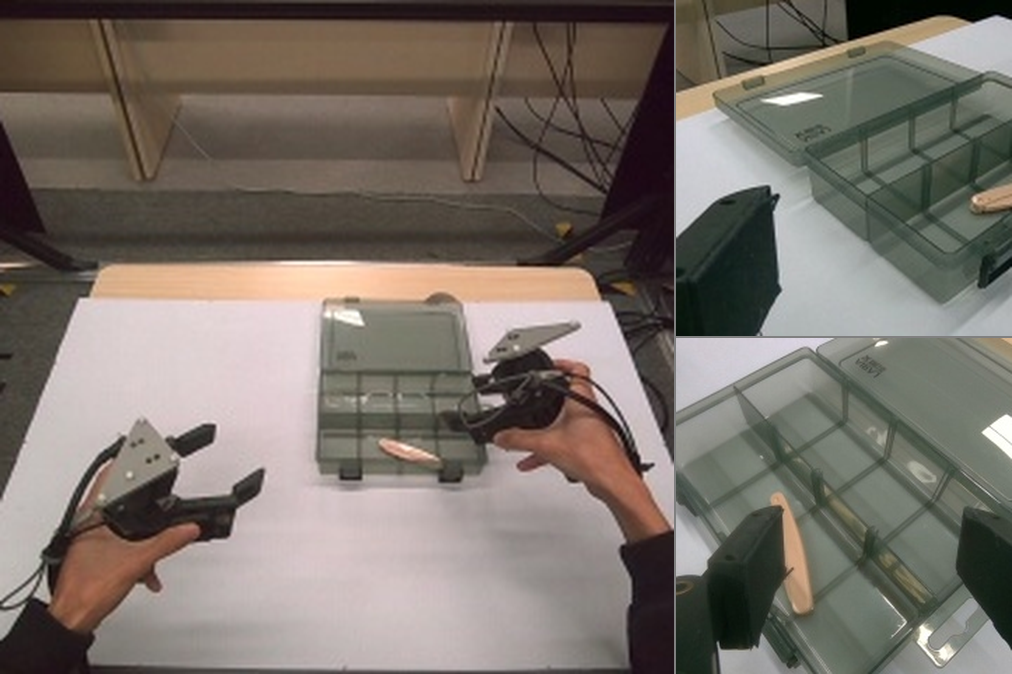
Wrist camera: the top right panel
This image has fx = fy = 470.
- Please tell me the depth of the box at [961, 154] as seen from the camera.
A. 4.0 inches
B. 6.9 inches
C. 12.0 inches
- C. 12.0 inches
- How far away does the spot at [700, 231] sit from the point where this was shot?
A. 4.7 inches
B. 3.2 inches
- B. 3.2 inches
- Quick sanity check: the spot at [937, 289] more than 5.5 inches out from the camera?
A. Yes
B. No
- A. Yes
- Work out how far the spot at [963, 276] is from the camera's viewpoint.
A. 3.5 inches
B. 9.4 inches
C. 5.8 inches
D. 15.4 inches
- B. 9.4 inches
